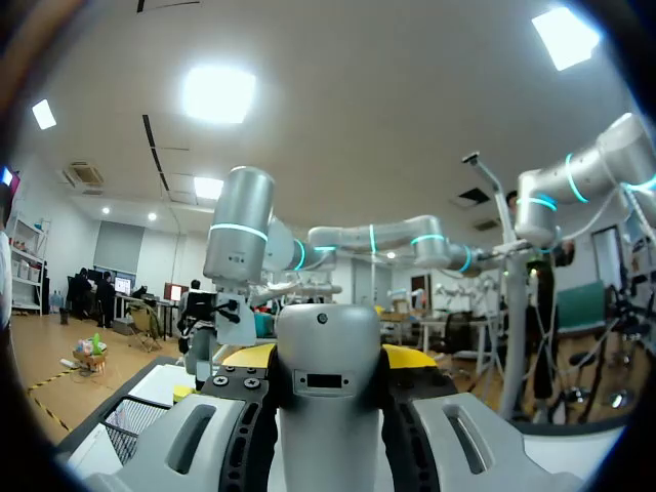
- closer to camera: the spot at pixel (335, 218) or the spot at pixel (373, 265)?
- the spot at pixel (335, 218)
- Seen from the camera, which is farther off, the spot at pixel (303, 199) or the spot at pixel (232, 202)?
- the spot at pixel (303, 199)
- how far the spot at pixel (414, 346) from the spot at pixel (303, 199)
Answer in feet.
- 11.7 feet
- How far is the spot at pixel (473, 210) from me, looking through this camera? Answer in feet.
- 10.7 feet
